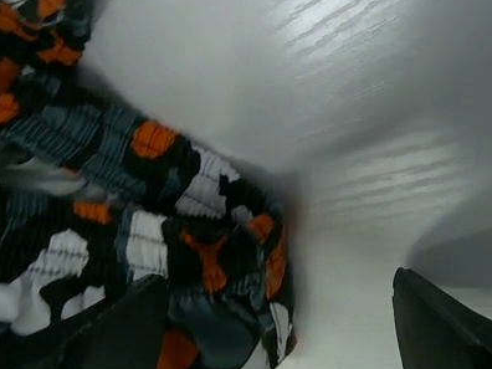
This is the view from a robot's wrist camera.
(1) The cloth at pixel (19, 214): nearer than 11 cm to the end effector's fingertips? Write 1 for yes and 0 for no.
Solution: 1
